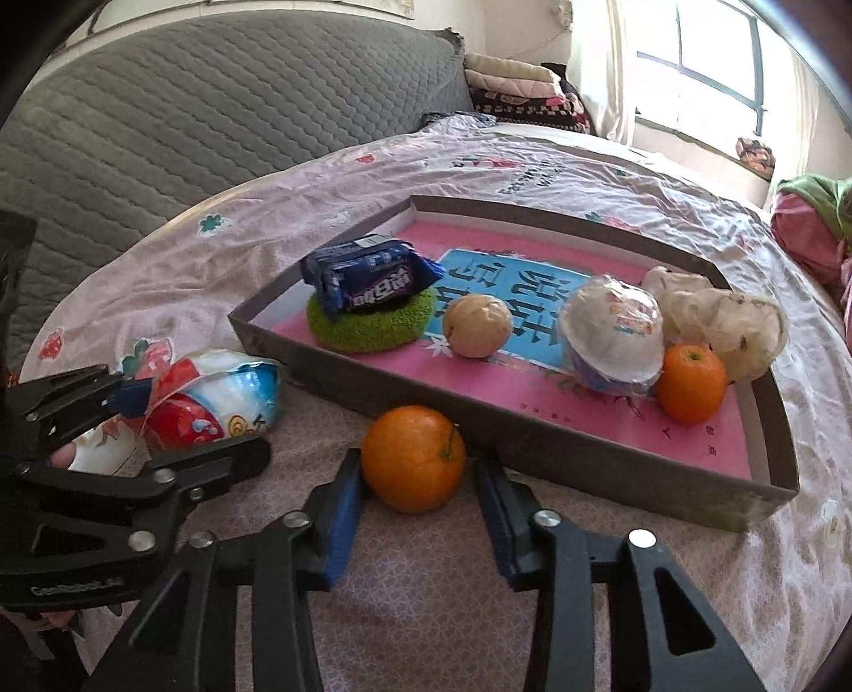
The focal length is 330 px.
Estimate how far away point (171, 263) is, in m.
0.302
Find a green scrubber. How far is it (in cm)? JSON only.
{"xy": [373, 325], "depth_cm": 16.4}
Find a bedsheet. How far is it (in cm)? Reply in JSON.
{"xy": [160, 277], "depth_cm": 27.8}
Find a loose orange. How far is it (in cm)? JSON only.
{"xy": [413, 456], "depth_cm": 10.1}
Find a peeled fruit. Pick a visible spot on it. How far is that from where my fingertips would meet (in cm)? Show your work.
Where the fingertips would meet: at (425, 462), depth ≈ 12.9 cm
Peeled fruit: at (478, 326), depth ≈ 14.5 cm
Forward = object depth − fingertip depth = 14.5 − 12.9 = 1.6 cm
Right of the fingertips ≈ 2.4 cm
Down from the fingertips ≈ -5.7 cm
Distance = √(forward² + right² + down²) = √(1.6² + 2.4² + (-5.7)²) = 6.4 cm
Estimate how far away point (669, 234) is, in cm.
30.1
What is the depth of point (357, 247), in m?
0.176
